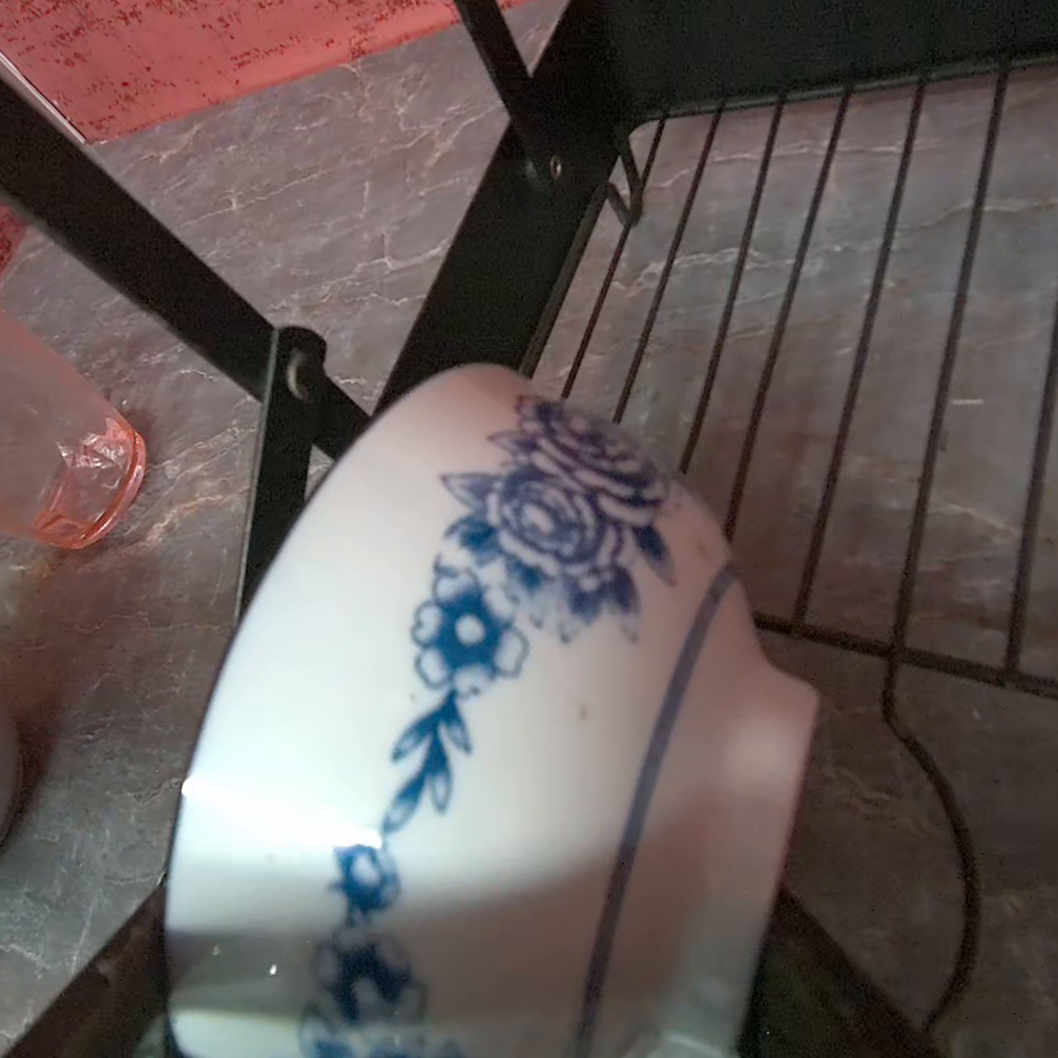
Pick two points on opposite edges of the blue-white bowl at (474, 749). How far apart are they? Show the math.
Physical size ~ 6.5 cm
Edges: (210, 703), (785, 858)
Apparent size = sqrt((785 - 210)**2 + (858 - 703)**2) = 596 px
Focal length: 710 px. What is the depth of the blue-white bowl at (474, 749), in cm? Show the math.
Depth = focal length * physical size / apparent size = 710 * 6.5 / 596 = 7.7 cm
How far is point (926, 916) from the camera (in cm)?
13.1
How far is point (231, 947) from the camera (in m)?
0.073
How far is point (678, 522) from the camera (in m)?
0.091
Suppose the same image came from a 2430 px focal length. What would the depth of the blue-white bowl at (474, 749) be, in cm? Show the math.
Depth = focal length * physical size / apparent size = 2430 * 6.5 / 596 = 26.5 cm
